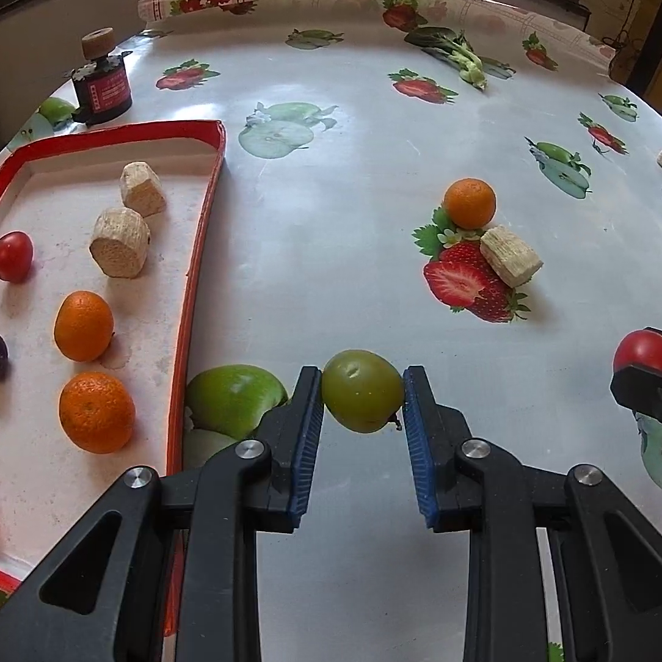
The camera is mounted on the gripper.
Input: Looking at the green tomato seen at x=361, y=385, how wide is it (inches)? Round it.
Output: It measures about 1 inch.
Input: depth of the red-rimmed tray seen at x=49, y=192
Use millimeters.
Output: Around 217 millimeters.
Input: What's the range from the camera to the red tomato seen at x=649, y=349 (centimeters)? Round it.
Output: That's 12 centimeters.
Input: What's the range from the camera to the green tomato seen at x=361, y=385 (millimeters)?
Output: Approximately 110 millimeters.
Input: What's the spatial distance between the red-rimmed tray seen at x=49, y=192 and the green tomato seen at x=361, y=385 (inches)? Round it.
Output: I get 11 inches.
